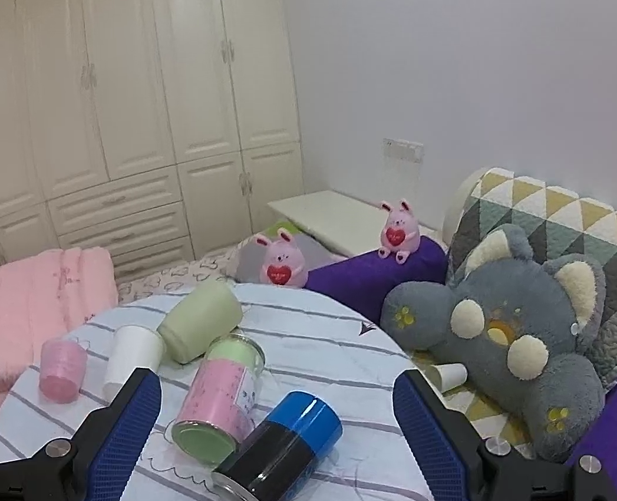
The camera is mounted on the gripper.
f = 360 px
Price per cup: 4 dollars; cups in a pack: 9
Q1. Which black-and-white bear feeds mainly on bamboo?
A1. The giant panda

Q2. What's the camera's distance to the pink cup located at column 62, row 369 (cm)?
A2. The camera is 36 centimetres from the pink cup located at column 62, row 369.

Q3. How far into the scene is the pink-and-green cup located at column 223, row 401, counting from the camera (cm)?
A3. That's 30 centimetres.

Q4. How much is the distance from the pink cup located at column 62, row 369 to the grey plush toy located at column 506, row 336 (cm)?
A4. It comes to 81 centimetres.

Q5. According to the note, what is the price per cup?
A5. The price per cup is 4 dollars.

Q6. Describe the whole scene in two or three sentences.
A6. Several cup-like objects in pink, white, green, blue and black lie or stand on a rounded surface with a striped covering. Behind it are a large grey plush toy, two small pink rabbit-like toys and purple cushioning. Cream cabinets and a plain pale wall fill the background, and dark gripper fingers show at the bottom.

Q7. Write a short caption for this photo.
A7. A gripper reaches toward colourful cups on a striped tabletop in a room with plush toys.

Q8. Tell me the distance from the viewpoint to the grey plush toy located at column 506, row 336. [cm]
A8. Roughly 69 centimetres.

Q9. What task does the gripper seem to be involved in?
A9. Handling cups on a table

